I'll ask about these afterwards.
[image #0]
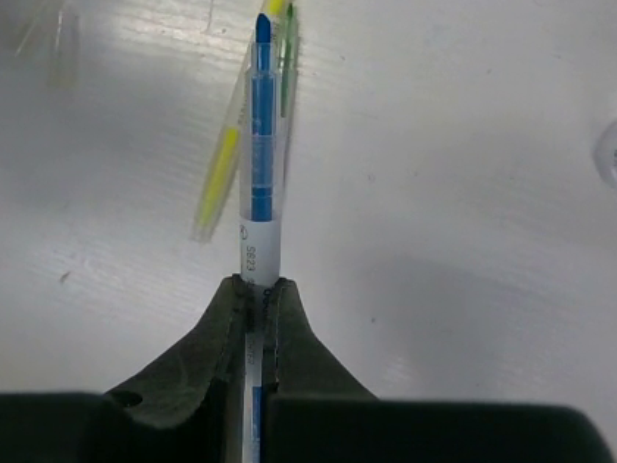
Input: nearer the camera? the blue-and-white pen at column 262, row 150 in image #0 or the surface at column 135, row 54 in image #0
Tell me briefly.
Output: The blue-and-white pen at column 262, row 150 in image #0 is nearer the lens.
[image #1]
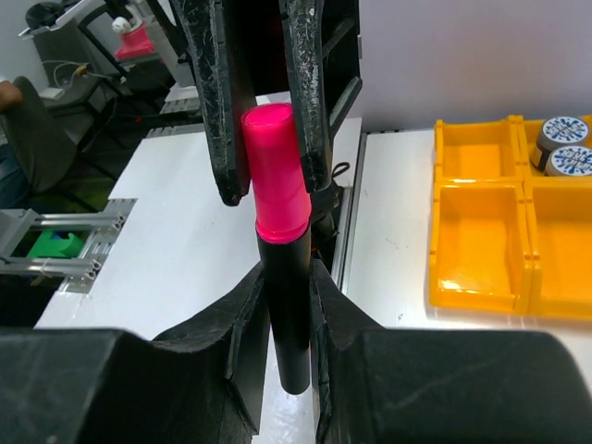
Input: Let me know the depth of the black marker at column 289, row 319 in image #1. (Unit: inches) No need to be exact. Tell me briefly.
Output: 5 in, roughly.
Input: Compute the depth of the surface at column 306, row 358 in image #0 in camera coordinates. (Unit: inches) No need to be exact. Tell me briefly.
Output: The camera is 4 in from the surface at column 306, row 358 in image #0.
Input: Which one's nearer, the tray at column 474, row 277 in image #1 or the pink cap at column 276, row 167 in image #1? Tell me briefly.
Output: The pink cap is the nearer one.
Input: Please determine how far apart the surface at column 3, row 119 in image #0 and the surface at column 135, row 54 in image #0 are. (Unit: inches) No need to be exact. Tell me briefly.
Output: 3 in
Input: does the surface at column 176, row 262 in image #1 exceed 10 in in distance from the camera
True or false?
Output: true
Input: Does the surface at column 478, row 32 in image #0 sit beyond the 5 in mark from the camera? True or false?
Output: true
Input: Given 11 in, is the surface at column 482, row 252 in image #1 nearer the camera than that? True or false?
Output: false
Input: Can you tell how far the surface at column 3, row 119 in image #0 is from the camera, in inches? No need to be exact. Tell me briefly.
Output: It's about 10 in away.
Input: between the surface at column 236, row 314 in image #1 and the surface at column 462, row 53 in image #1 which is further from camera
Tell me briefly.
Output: The surface at column 462, row 53 in image #1 lies farther out.
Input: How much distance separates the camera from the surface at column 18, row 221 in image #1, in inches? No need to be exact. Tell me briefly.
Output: It's about 33 in away.
